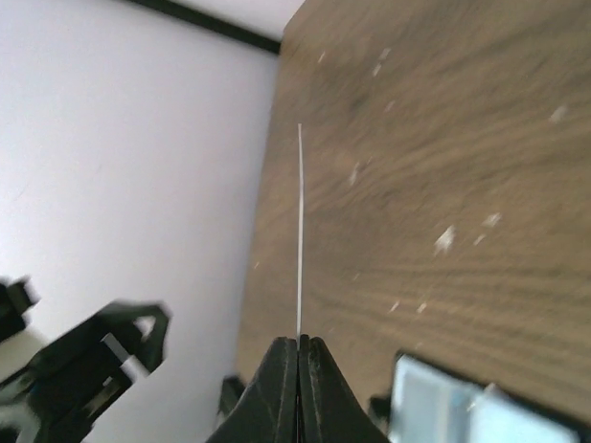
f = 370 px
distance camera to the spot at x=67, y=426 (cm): 24.6
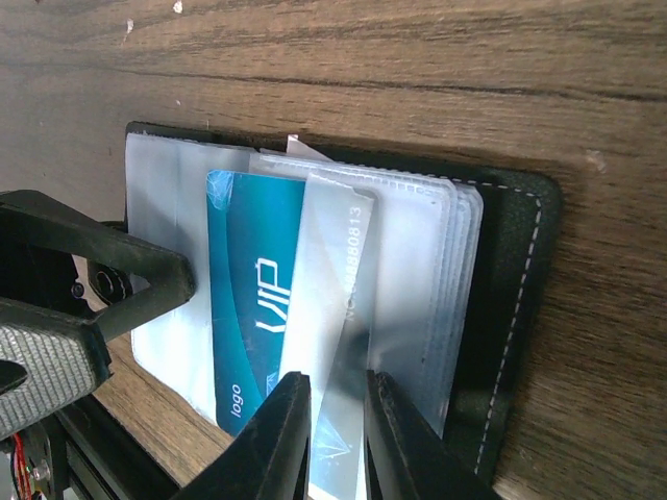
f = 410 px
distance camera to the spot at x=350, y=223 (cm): 8.8
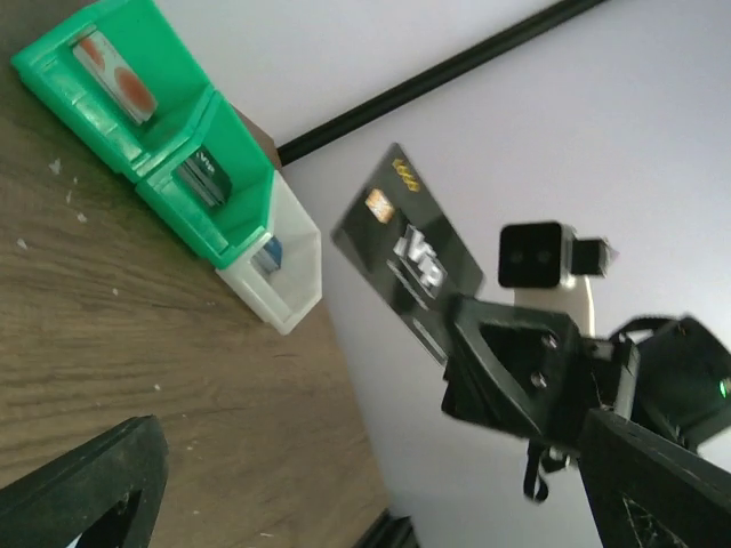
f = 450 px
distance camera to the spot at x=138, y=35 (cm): 47.2
